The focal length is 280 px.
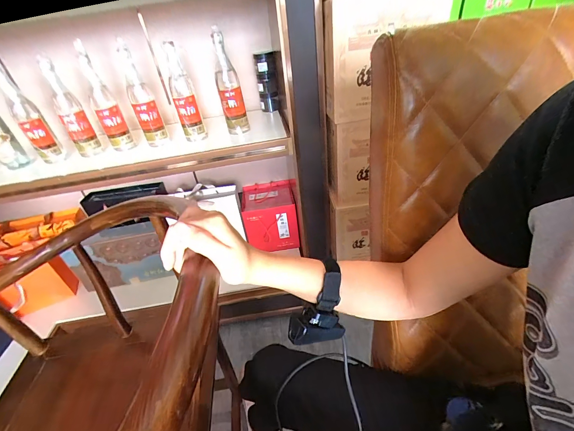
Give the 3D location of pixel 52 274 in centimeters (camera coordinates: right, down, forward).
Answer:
(-86.7, 21.9, 103.4)

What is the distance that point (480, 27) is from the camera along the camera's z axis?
30.4cm

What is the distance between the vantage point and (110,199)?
1152 millimetres

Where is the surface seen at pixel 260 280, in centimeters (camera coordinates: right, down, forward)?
(-3.0, 7.4, 32.1)

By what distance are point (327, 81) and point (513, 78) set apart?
574 mm

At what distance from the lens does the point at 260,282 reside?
32.3cm

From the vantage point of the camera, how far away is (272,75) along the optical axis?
3.268 ft

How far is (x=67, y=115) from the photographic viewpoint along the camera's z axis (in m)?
0.790

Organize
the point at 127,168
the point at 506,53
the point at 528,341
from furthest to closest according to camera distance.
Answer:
the point at 127,168 > the point at 506,53 > the point at 528,341

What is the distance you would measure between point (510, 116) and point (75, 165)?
1.070 meters

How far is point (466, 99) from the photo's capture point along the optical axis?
0.318m

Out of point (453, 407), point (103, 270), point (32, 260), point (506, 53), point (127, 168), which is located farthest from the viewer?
point (103, 270)

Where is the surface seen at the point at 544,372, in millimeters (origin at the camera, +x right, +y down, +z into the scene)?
(176, 107, 191)

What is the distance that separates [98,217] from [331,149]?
2.076 feet

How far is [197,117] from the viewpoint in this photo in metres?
0.826

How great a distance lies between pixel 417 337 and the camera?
1.397 ft

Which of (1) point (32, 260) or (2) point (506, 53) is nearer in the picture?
(2) point (506, 53)

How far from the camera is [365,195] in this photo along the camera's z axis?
86.9 cm

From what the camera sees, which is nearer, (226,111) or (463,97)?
(463,97)

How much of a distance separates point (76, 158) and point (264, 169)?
2.101 feet

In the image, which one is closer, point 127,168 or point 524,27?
point 524,27

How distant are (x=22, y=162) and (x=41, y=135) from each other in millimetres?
153

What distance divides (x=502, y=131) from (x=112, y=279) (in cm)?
127.7
